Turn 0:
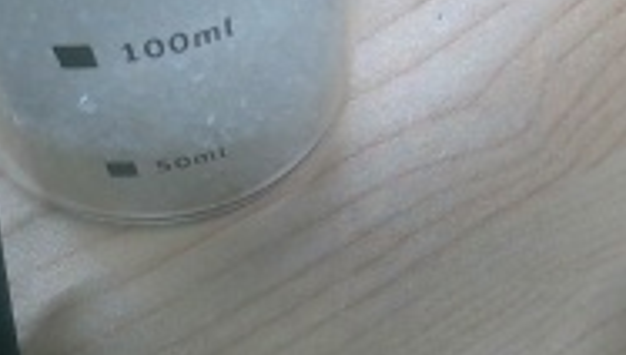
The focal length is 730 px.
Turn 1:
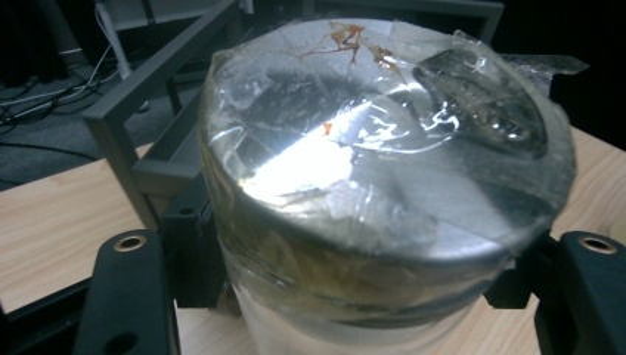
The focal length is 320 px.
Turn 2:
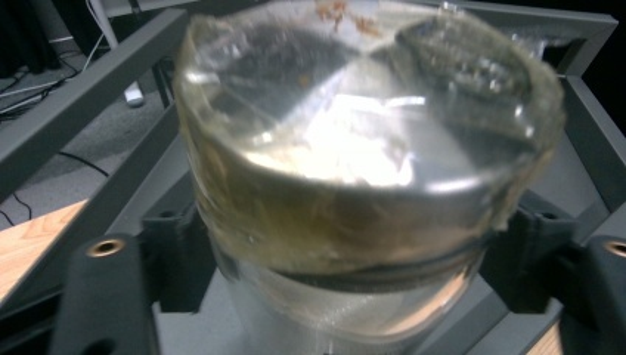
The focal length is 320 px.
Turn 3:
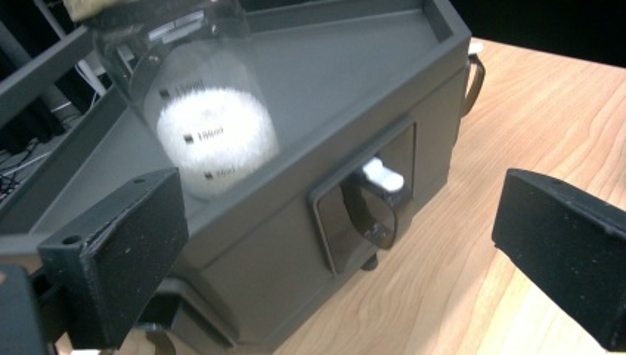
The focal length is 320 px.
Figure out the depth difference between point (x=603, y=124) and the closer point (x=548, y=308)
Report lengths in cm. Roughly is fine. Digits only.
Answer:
10
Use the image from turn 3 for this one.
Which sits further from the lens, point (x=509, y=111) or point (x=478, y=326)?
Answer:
point (x=509, y=111)
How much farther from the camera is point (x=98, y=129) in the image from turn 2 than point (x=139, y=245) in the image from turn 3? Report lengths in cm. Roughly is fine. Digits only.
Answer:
139
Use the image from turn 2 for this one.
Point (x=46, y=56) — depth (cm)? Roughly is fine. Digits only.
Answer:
174
